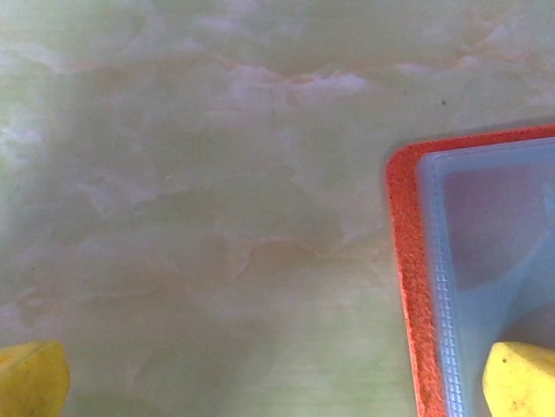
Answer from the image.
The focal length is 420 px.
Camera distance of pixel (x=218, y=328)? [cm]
~10.5 centimeters
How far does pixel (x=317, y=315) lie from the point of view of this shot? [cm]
~10.5 centimeters
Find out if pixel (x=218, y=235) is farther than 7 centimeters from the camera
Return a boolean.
true
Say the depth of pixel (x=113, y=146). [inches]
~4.3 inches
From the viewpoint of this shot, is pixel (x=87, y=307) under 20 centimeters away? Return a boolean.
true
